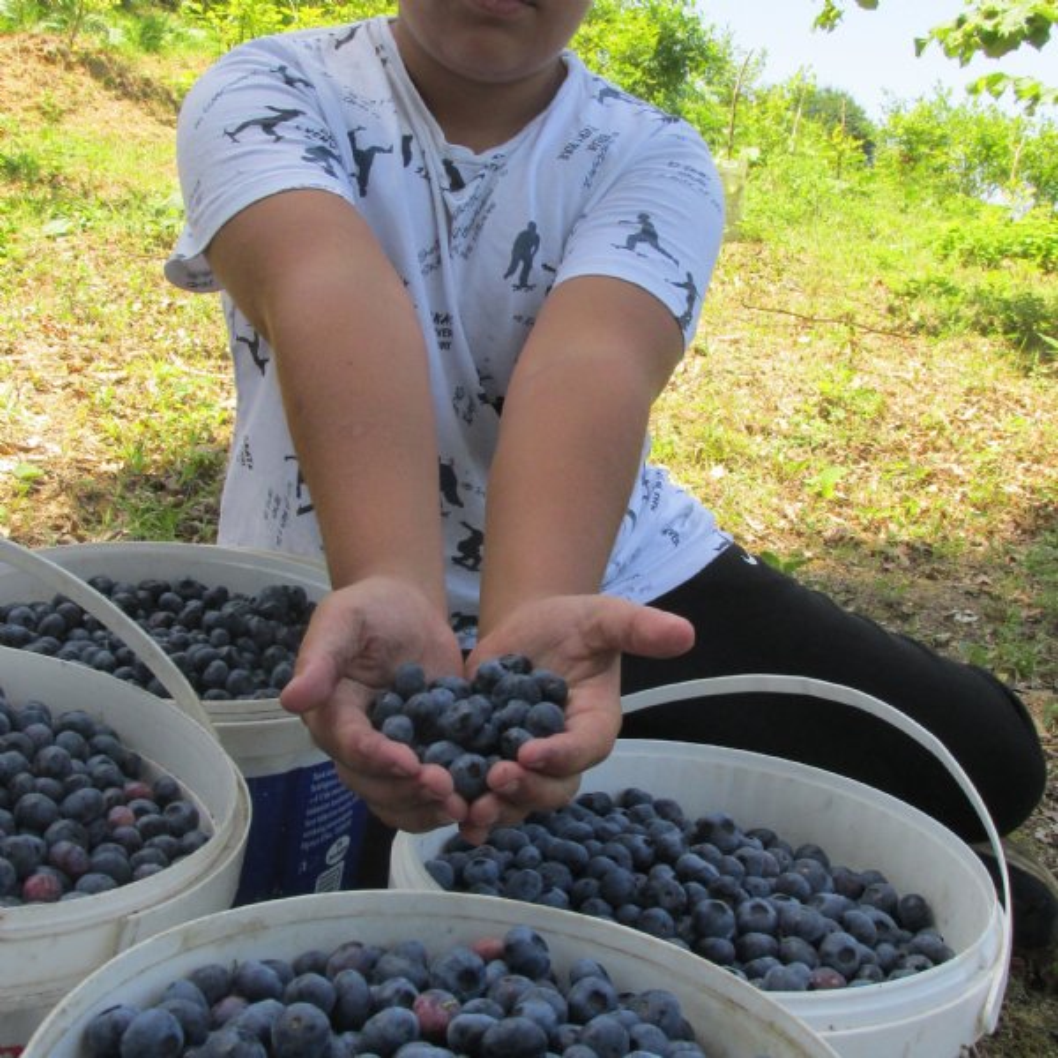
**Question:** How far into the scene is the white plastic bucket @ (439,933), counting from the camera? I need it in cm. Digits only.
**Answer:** 63.9

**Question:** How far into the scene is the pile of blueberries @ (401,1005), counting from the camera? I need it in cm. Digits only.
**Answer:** 59.9

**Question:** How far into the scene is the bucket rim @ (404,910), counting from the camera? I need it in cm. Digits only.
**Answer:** 63.6

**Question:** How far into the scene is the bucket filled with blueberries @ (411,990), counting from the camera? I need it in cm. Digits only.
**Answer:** 60.2

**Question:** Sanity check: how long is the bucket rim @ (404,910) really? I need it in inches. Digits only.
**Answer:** 9.3

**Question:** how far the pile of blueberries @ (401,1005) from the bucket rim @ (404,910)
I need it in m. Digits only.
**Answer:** 0.044

